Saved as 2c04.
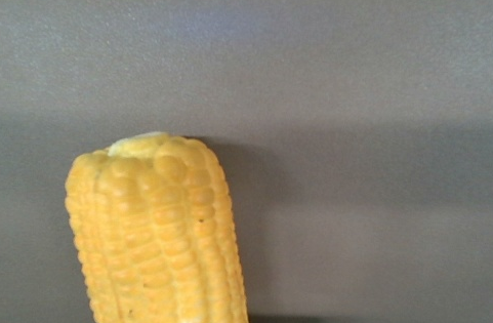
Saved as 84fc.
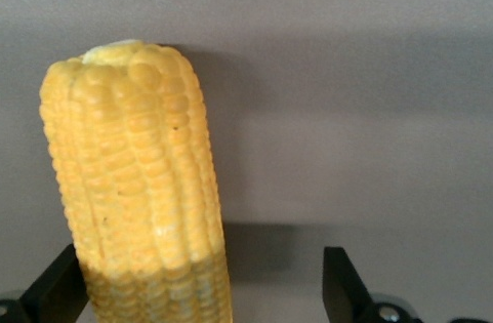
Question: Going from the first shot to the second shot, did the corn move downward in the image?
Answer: no

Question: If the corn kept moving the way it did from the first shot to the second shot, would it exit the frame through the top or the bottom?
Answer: the top

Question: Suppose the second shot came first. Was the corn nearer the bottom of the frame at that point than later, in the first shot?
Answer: no

